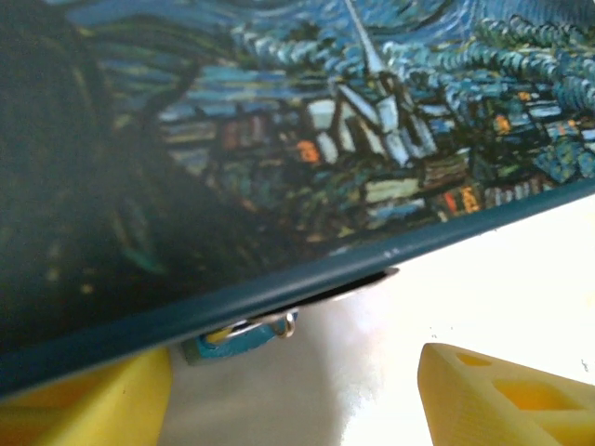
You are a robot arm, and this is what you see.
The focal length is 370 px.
Not the pixel distance, the real one: how far is pixel 376,359 from pixel 396,284? Report lengths in inches.
=> About 1.1 in.
Does pixel 376,359 fall at a range of less than 6 in from the camera? Answer yes or no.
=> Yes.
Say the depth of pixel 588,305. Report lengths in inches.
=> About 6.7 in.
Given pixel 540,420 and pixel 329,352, return the one closer to the camera.
=> Pixel 540,420.
Camera-to-pixel 330,322 range? Report lengths in inches.
=> About 4.7 in.
please estimate depth for pixel 582,364
Report lengths in inches.
=> About 6.2 in.
Find out if pixel 396,284 is farther than 4 in from the camera
Answer yes or no.
=> Yes.
